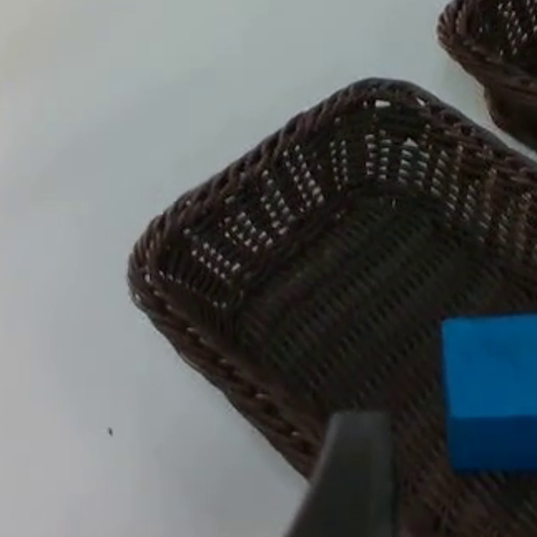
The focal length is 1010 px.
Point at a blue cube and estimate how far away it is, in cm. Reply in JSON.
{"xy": [506, 388], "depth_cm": 42.8}
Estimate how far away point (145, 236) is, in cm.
49.2
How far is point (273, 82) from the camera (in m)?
0.645
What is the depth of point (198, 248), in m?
0.506
